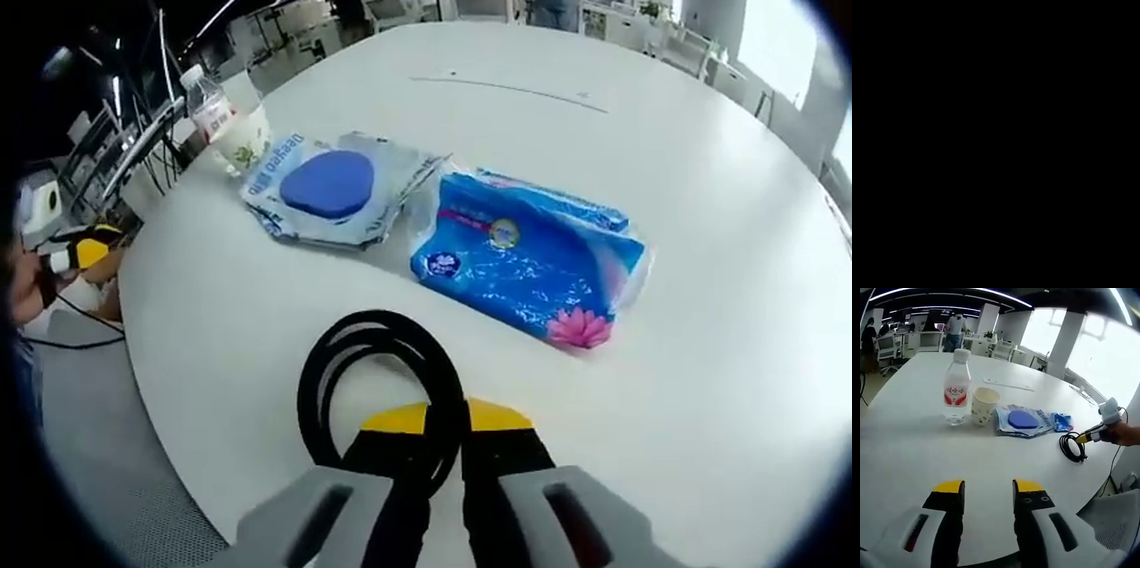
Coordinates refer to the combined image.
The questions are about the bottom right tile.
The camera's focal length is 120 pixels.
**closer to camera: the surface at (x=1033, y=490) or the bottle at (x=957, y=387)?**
surface at (x=1033, y=490)

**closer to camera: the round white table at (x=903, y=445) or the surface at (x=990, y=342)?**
round white table at (x=903, y=445)

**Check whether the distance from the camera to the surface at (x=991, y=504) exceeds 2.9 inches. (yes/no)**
Yes

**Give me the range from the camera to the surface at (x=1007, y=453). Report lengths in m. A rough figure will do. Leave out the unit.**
0.28

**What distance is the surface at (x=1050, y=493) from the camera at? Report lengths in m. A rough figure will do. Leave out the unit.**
0.23

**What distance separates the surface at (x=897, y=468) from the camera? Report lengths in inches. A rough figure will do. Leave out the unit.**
6

